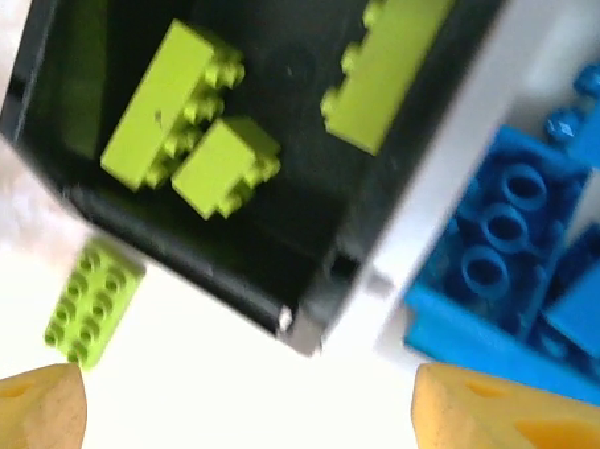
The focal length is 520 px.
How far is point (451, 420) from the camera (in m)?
0.078
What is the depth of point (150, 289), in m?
0.250
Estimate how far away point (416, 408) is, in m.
0.093
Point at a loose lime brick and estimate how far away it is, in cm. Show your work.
Location: (90, 304)
Edge pixels: (63, 288), (122, 318)
Apparent span = sqrt((122 - 63)^2 + (318 - 288)^2) = 66 px
Physical span: about 3.2 cm
Depth = focal length * physical span / apparent span = 520 * 3.2 / 66 = 25.2 cm
